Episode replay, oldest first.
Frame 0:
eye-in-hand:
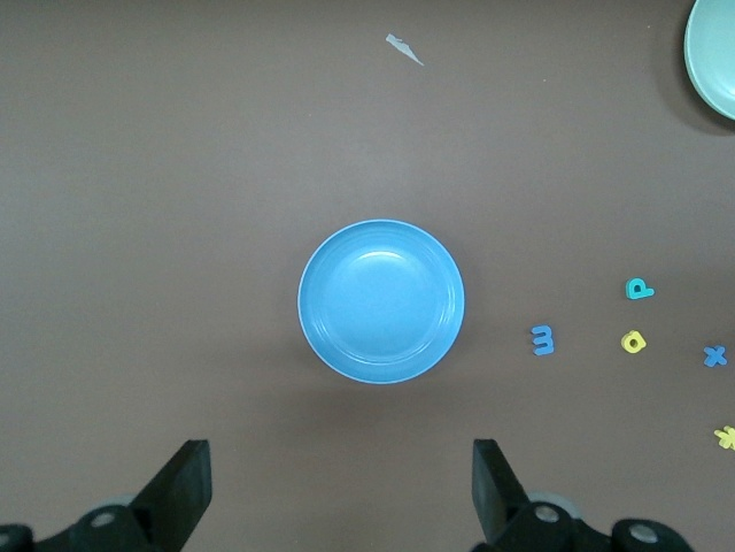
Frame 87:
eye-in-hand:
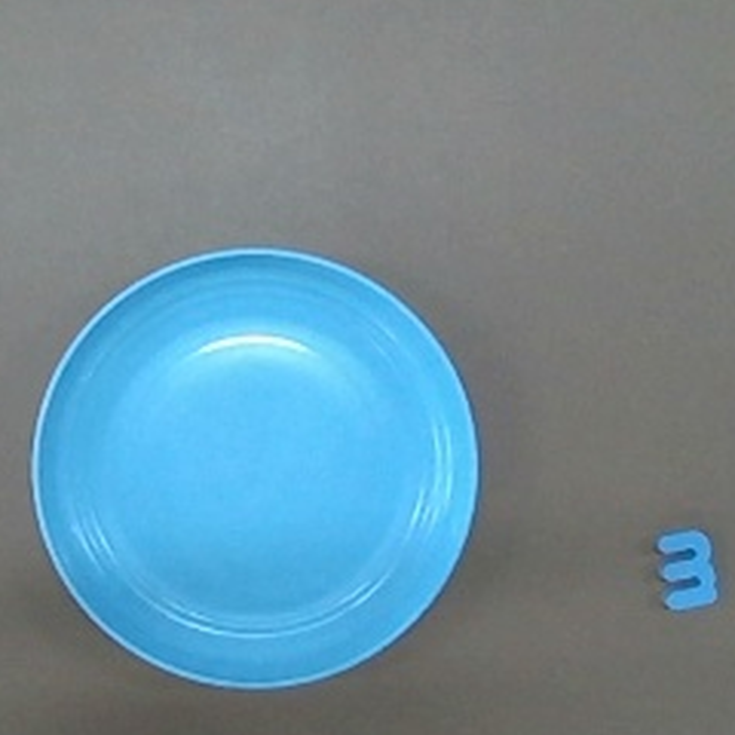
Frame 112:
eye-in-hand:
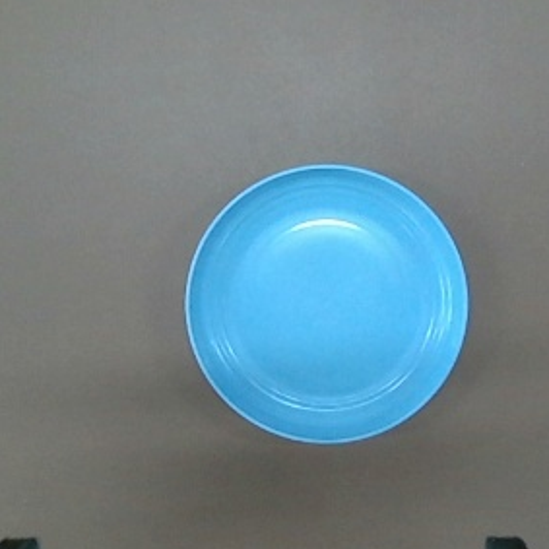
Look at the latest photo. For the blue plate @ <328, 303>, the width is 20.0 cm.
